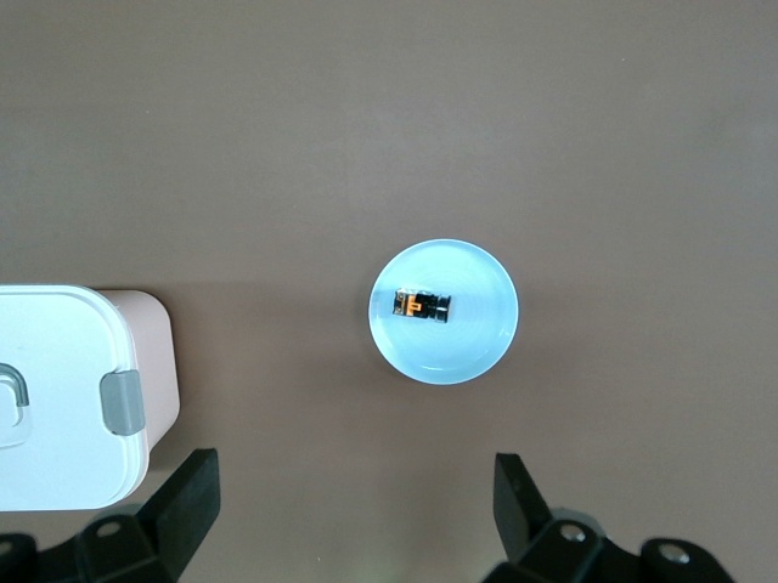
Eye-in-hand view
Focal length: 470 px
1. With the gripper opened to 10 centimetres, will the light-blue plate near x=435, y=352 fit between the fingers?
No.
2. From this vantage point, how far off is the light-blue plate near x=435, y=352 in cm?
Roughly 61.0 centimetres from the viewpoint.
